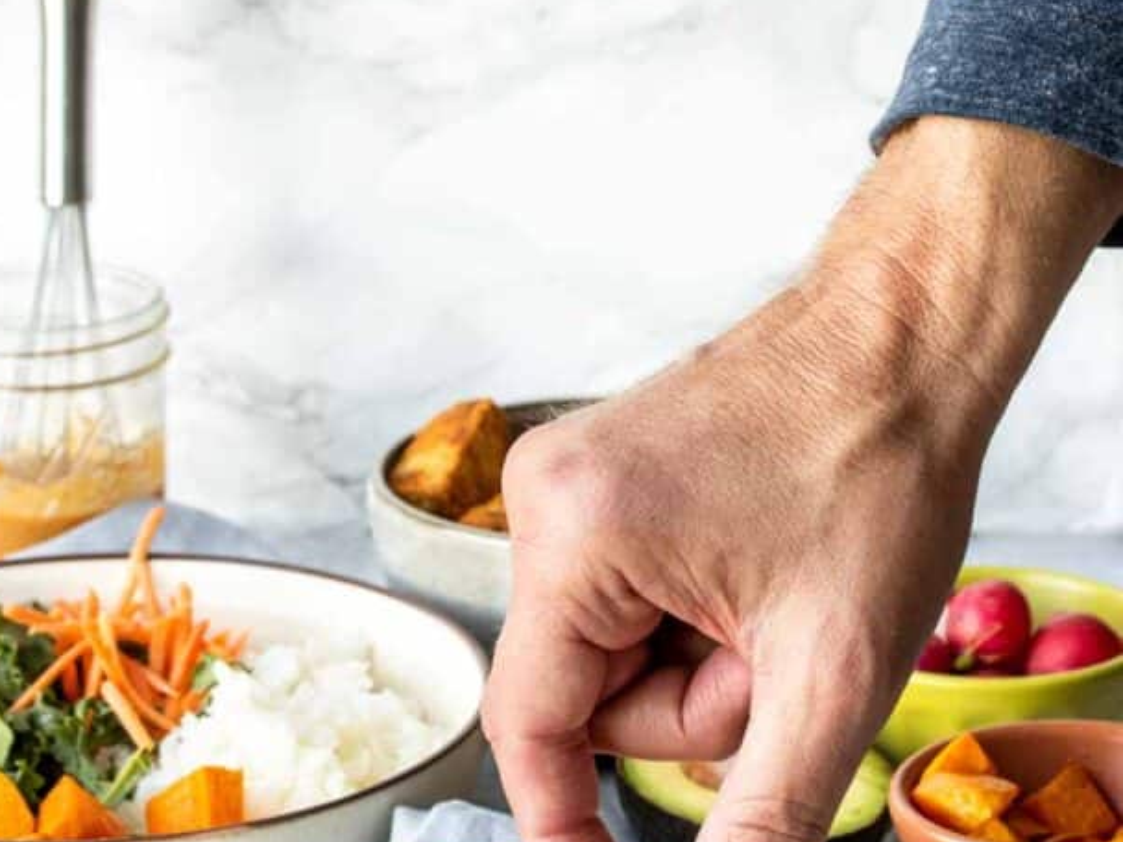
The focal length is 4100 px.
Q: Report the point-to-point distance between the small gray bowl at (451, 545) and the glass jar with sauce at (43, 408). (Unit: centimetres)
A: Approximately 18 cm
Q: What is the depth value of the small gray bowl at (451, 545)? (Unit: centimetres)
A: Approximately 120 cm
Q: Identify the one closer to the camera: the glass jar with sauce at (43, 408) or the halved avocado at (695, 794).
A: The halved avocado
